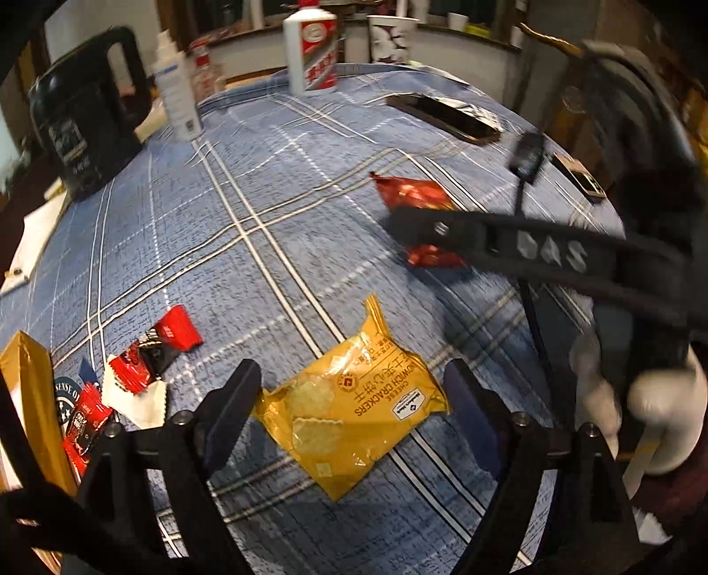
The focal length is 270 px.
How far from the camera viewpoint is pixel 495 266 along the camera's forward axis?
72mm

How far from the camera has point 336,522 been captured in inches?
3.67

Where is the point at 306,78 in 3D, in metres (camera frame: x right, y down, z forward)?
(-0.067, -0.320, 0.313)

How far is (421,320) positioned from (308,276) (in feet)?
0.24

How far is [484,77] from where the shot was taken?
1026 millimetres

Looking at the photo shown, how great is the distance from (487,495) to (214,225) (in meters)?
0.25

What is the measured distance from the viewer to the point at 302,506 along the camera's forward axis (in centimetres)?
9.7

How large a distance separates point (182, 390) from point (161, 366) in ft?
0.06

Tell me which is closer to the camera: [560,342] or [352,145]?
[560,342]

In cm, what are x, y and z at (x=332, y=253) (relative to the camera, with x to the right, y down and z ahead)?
(-1.2, -2.5, 17.4)

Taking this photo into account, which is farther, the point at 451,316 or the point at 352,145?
the point at 352,145

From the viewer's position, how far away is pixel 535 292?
0.16 meters

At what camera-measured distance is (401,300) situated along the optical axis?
15.5 centimetres

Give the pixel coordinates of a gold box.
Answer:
(27, 398)

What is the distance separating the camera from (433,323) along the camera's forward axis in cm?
14.8

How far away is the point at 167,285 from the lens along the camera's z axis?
0.529ft

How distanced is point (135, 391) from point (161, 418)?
0.02 meters

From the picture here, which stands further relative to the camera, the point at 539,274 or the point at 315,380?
the point at 315,380

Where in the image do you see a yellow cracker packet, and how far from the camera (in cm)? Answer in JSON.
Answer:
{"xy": [350, 407], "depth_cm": 11.6}
